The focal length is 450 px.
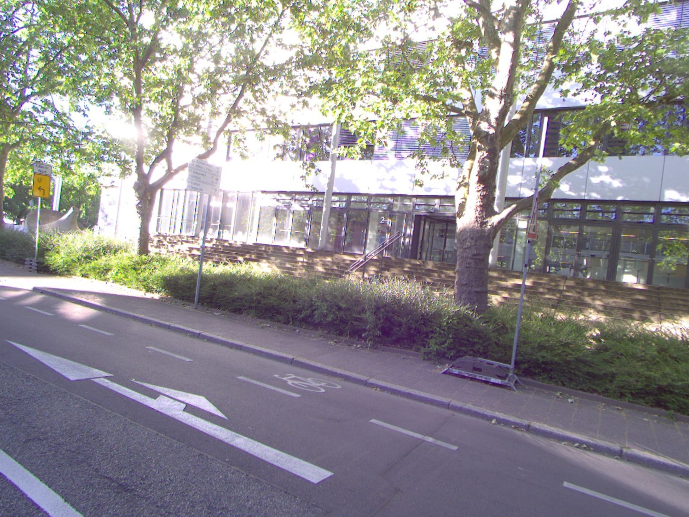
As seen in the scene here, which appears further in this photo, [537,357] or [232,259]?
[232,259]

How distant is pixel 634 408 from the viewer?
6.71 meters

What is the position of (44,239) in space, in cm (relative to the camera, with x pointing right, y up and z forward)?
(-1054, 64, 1570)

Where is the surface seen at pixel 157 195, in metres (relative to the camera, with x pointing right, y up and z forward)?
(-6.08, 1.98, 14.66)

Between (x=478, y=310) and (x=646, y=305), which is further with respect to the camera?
(x=646, y=305)

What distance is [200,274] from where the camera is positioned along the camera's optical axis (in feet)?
36.6

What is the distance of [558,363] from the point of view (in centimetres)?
736

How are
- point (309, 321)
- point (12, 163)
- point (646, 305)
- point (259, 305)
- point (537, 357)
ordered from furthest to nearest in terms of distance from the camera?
point (12, 163), point (646, 305), point (259, 305), point (309, 321), point (537, 357)

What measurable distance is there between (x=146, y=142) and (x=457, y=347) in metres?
13.7

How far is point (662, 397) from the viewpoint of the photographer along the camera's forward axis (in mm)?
6694

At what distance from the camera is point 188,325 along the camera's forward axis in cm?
920

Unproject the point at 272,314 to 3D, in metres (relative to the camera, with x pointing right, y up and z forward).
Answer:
(-1.67, -1.25, 10.38)

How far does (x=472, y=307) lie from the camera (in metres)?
8.59

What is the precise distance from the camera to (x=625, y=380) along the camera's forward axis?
6.91 meters

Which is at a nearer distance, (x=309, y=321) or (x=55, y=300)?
(x=309, y=321)

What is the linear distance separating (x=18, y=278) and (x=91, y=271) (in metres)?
1.93

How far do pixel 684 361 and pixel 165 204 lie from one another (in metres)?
32.2

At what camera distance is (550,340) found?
7.73 meters

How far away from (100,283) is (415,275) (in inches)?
414

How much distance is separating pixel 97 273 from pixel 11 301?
436 centimetres

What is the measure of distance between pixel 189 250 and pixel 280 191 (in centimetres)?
677

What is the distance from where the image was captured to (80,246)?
14.5m

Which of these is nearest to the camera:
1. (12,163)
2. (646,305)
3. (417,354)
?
(417,354)
